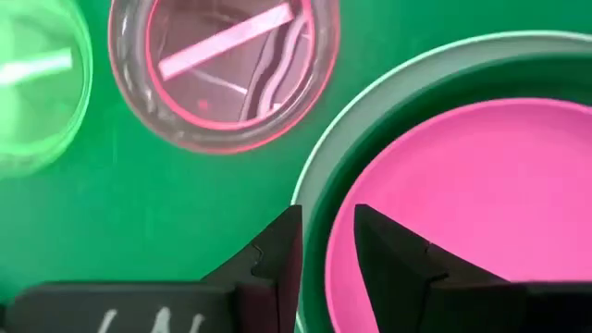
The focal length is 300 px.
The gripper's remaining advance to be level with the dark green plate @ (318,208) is 8.1 centimeters.
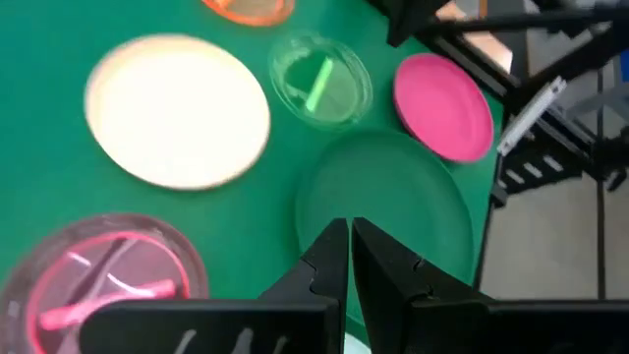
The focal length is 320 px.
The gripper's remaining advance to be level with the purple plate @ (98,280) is 14.0 centimeters.
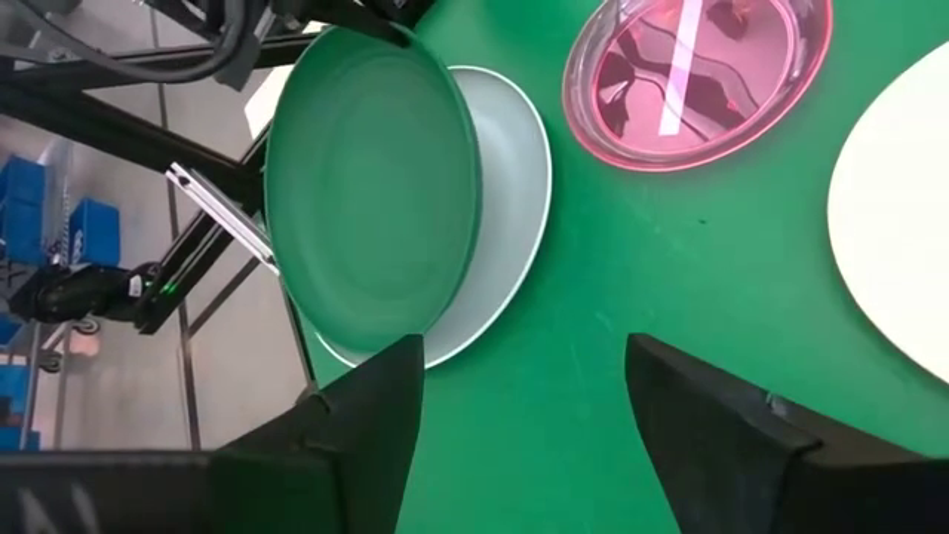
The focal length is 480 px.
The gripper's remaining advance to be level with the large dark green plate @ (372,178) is 28.3 centimeters.
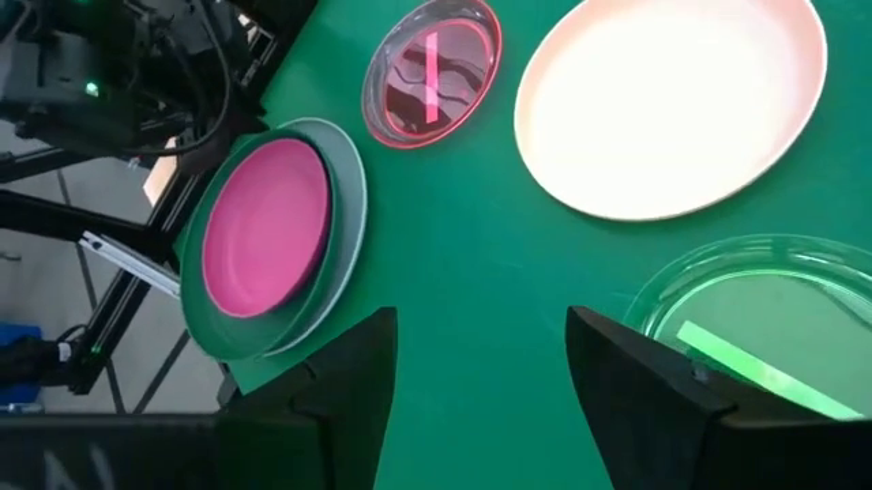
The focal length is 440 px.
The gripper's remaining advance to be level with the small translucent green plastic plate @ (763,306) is 12.2 centimeters.
